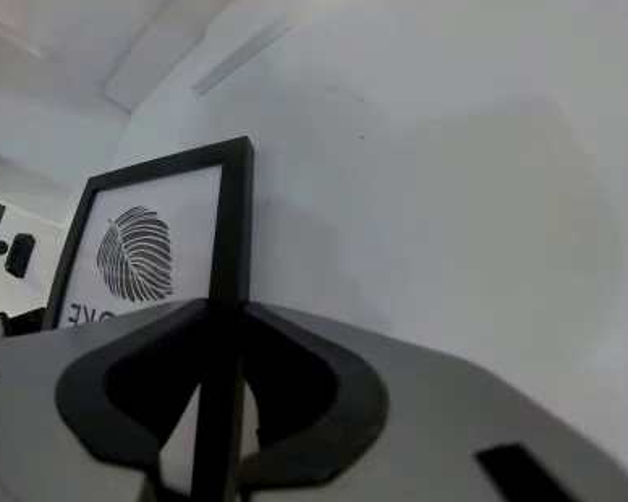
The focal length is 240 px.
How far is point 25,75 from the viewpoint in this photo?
15.1 cm

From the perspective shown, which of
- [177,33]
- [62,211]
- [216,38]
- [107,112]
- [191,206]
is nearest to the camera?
[191,206]

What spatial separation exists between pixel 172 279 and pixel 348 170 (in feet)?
0.338

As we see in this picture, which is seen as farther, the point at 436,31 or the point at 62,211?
the point at 62,211

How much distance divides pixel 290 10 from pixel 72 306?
0.286m

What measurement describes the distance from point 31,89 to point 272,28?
0.455 metres

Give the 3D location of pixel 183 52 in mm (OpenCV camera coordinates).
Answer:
(-207, -341, 289)

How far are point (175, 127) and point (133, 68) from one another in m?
0.272

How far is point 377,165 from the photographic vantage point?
0.102 m

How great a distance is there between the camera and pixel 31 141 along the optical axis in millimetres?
189

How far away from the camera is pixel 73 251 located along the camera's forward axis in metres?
0.114

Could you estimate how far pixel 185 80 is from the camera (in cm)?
24.8

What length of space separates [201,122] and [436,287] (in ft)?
0.705

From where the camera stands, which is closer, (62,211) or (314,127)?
(314,127)

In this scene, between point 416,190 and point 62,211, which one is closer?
point 416,190

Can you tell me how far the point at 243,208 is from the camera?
0.391 feet

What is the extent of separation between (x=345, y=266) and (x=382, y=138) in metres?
0.057

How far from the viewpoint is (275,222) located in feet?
0.389

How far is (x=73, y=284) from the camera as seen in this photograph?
0.112 meters

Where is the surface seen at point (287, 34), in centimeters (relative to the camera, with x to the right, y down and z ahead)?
(-1.0, -17.6, 15.5)

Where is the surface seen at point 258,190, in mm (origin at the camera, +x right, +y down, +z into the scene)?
(-30, -33, 130)

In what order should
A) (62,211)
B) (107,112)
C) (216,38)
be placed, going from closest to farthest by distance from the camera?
(216,38), (107,112), (62,211)

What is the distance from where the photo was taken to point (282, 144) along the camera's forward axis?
0.428 ft
